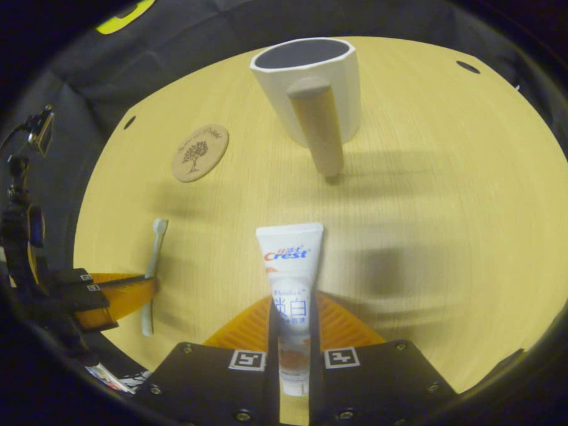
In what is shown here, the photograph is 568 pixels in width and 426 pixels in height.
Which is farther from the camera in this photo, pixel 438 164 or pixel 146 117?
pixel 146 117

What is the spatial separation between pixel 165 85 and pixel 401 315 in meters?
0.866

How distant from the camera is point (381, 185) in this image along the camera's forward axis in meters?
0.149

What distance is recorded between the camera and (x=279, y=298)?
0.128m

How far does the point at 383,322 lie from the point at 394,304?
1.8cm

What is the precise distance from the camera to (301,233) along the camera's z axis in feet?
0.490

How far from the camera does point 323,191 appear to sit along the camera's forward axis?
0.536 ft

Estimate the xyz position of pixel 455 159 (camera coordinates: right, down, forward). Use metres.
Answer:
(0.159, -0.057, 0.130)

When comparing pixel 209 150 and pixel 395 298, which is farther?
pixel 209 150

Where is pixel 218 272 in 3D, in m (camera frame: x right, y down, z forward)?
(-0.061, 0.062, 0.172)

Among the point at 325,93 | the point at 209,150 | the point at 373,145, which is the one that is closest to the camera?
the point at 325,93

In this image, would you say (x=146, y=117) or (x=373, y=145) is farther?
(x=146, y=117)

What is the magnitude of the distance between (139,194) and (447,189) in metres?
0.379

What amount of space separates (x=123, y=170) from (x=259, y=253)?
35.3cm

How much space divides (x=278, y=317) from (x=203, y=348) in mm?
60

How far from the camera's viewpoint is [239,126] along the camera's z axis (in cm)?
21.8

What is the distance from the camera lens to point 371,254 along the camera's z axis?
0.138 metres

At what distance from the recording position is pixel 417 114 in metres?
0.153

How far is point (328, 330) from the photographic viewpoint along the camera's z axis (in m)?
0.090

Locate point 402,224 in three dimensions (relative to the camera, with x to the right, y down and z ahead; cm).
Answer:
(9.0, 1.0, 13.6)

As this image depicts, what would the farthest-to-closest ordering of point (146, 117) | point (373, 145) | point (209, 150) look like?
point (146, 117) → point (209, 150) → point (373, 145)

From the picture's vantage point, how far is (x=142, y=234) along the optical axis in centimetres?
22.4

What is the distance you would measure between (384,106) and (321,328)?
23.1 centimetres
